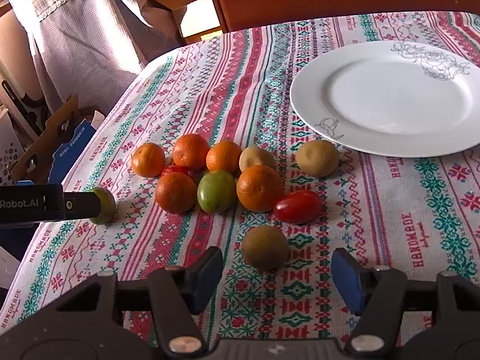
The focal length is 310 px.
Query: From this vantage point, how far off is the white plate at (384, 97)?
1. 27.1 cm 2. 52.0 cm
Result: 1. 27.1 cm
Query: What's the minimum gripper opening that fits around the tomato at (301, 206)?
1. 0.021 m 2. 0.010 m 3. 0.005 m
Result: 1. 0.021 m
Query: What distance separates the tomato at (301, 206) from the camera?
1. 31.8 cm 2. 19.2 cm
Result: 2. 19.2 cm
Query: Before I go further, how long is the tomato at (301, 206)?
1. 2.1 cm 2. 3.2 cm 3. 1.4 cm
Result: 2. 3.2 cm
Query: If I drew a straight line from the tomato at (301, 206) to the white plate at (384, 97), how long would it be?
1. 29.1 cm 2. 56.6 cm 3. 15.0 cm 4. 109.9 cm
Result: 3. 15.0 cm
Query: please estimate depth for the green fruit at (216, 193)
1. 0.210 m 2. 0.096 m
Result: 1. 0.210 m
